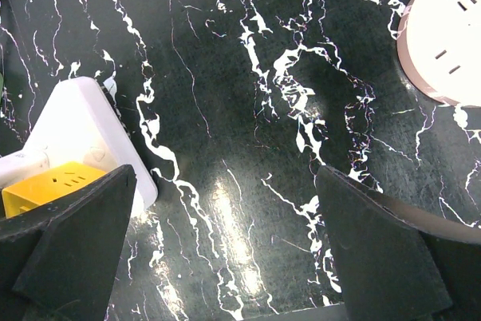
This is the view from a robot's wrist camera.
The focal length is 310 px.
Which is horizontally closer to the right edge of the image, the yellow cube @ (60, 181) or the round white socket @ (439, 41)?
the round white socket
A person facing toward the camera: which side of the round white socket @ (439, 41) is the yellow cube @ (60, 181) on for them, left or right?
right
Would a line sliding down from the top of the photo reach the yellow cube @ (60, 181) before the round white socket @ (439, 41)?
no
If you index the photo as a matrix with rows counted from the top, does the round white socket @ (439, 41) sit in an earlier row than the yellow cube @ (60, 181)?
yes
